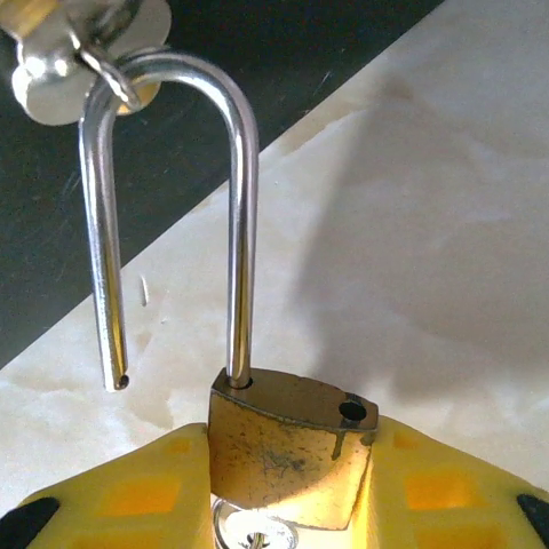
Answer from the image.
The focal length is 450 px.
> If the little padlock located at 291,437 slides right in the image, does the sideways gap between it and the silver shackle located at 145,65 get smaller?
a. no
b. yes
a
> Suppose a pointer is wrongly resting on the little padlock located at 291,437 instead of the silver shackle located at 145,65. To fix it, should it slide right or left in the picture?
a. left
b. right
a
